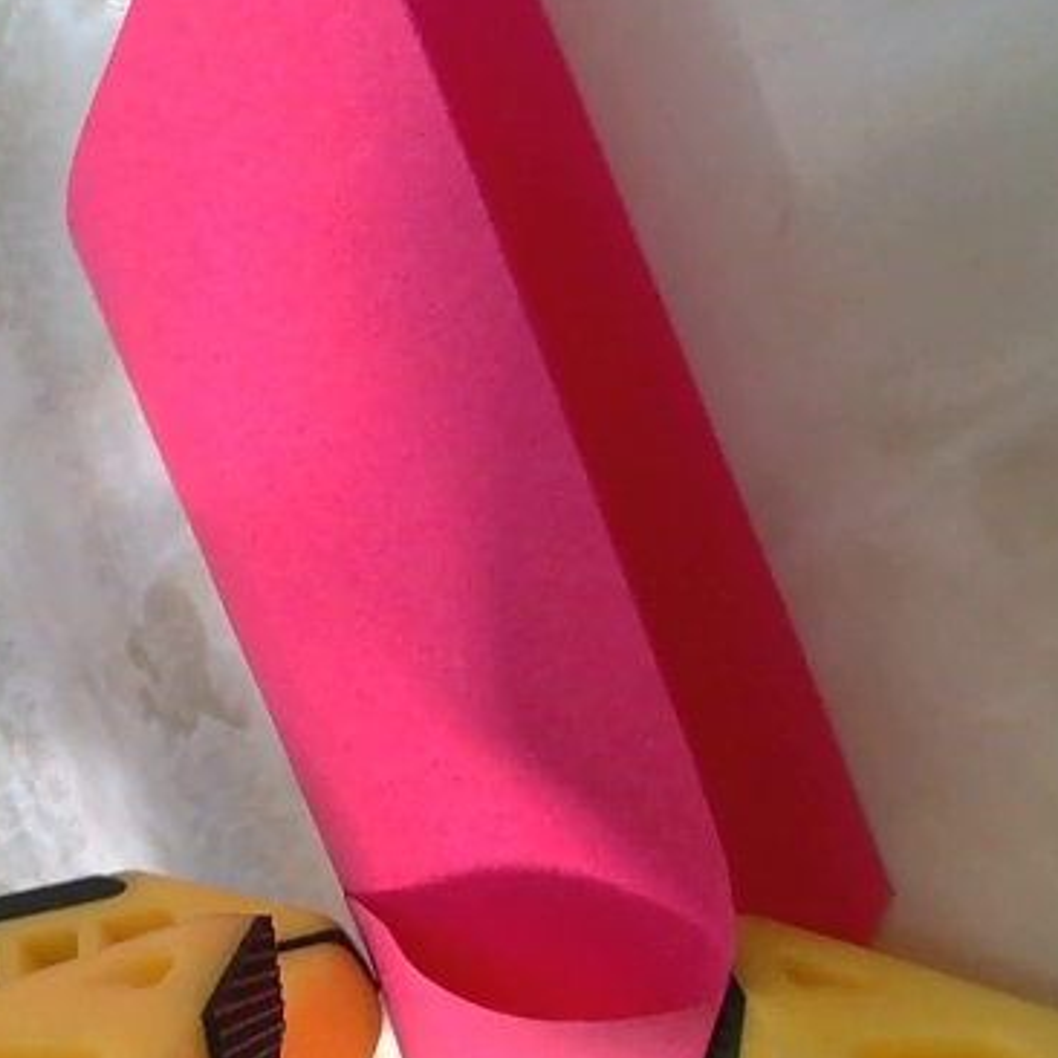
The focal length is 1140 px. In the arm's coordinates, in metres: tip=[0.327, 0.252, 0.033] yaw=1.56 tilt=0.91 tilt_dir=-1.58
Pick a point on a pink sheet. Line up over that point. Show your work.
Pink sheet: pixel (351, 229)
Spot straight below the gripper: (606, 890)
Gap right in the picture: about -0.038 m
Gap up in the picture: about 0.053 m
Picture right, in the arm's axes = (cos(yaw), sin(yaw)) = (cos(1.56), sin(1.56)) = (0.011, 1.000)
Picture up, in the arm's axes = (-sin(yaw), cos(yaw)) = (-1.000, 0.011)
Move = gap right * picture right + gap up * picture up = -0.038 * (0.011, 1.000) + 0.053 * (-1.000, 0.011) = (-0.053, -0.037) m
Goal = tip + move = (0.327, 0.252) + (-0.053, -0.037) = (0.274, 0.215) m
Length of the move = sqrt((-0.053)^2 + (-0.037)^2) = 0.065 m
Lined up before moving (within 0.02 m)? 0.065 >= 0.02, so no
